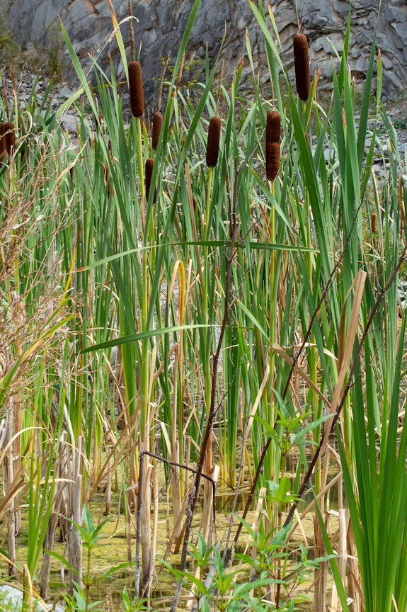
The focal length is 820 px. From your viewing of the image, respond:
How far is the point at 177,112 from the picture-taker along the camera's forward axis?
5.82ft

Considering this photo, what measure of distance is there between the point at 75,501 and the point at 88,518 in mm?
94

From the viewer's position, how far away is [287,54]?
13.0m

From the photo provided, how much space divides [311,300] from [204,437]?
0.29 m

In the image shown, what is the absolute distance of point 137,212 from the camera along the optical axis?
156 cm

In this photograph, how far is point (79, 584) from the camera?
138 centimetres

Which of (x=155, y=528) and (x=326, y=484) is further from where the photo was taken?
(x=155, y=528)

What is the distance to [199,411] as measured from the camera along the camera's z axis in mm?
2205

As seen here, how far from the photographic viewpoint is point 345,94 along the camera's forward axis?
1242 millimetres

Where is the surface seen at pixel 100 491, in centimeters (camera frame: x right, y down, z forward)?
(-29, 53, 241)

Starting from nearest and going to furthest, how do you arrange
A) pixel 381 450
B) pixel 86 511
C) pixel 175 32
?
1. pixel 381 450
2. pixel 86 511
3. pixel 175 32

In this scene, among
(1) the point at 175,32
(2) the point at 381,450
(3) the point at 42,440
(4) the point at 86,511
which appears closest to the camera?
(2) the point at 381,450

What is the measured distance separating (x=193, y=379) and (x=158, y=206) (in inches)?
22.9

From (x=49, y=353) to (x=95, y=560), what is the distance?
51 centimetres

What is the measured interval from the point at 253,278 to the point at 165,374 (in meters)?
0.36

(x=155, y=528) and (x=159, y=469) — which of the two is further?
(x=159, y=469)

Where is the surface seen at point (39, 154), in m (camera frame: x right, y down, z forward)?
(-0.47, -0.44, 2.34)

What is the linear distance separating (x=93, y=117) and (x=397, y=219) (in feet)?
2.79

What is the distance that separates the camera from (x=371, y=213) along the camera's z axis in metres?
2.75

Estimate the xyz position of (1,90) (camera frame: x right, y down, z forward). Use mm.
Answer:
(-559, -597, 2228)

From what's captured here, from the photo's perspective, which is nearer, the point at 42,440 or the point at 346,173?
the point at 346,173

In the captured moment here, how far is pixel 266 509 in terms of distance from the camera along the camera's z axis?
63.9 inches

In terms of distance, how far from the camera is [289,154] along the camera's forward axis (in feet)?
5.68
